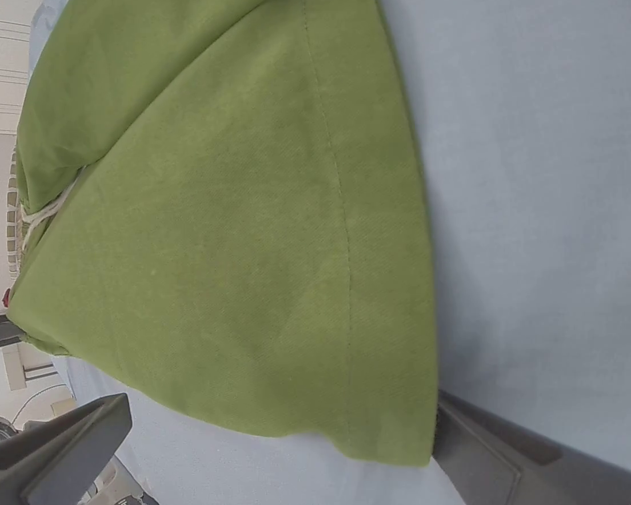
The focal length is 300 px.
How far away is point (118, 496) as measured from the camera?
0.218 metres

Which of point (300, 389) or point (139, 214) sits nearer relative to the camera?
point (300, 389)

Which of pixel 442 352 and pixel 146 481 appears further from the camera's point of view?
pixel 146 481

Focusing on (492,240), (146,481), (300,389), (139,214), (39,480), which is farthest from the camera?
(146,481)

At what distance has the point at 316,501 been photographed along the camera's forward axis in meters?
0.100

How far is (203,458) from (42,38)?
3.547 feet

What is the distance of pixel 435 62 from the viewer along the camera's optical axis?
68mm

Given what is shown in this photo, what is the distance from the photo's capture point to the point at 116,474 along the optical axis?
0.250 meters

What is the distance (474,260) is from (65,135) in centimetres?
22.7

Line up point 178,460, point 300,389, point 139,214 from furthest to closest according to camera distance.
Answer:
point 178,460 > point 139,214 > point 300,389

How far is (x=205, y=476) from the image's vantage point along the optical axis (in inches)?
5.85

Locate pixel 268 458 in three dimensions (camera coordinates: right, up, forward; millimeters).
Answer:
(-17, -91, 114)

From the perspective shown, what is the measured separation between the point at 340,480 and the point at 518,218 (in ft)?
0.333

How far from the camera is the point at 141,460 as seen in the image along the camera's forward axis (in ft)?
0.705

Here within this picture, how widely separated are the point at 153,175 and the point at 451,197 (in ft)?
0.379

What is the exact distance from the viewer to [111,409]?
69 millimetres

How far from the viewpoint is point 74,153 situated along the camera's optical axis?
15.1 cm

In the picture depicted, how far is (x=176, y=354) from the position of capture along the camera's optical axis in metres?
0.119

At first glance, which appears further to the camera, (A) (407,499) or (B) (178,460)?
(B) (178,460)

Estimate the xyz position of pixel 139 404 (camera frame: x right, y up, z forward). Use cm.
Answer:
(-13.7, -12.4, 19.4)

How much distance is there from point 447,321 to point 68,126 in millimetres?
223

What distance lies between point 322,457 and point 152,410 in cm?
15.4

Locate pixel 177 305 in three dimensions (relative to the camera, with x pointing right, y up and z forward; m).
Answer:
(-0.059, -0.023, 0.117)
